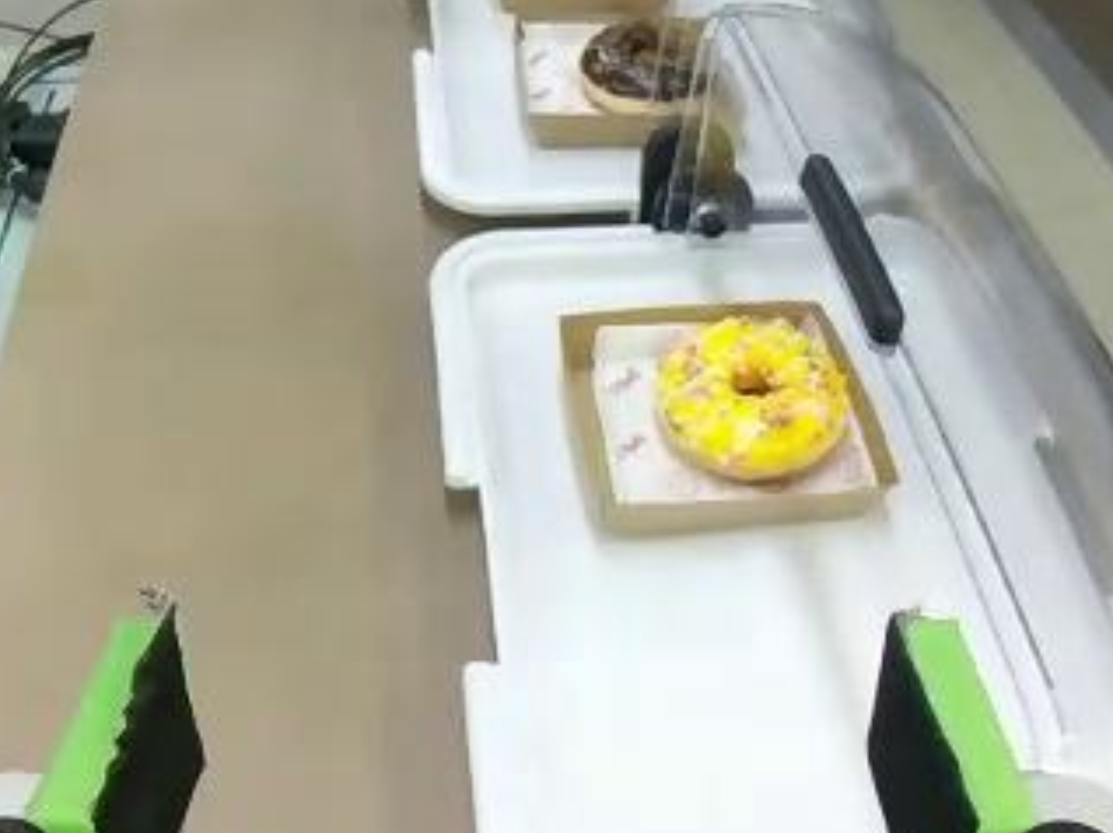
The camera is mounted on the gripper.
Operator: Before grasping, the arm should get the yellow donut into the image centre. Should the camera yaw left or right?
a. right b. left
Robot: a
Operator: Were the yellow donut exchanged with an item placed at the very middle of the picture, in which direction, left or right, would the item be carried?
a. right b. left
Robot: a
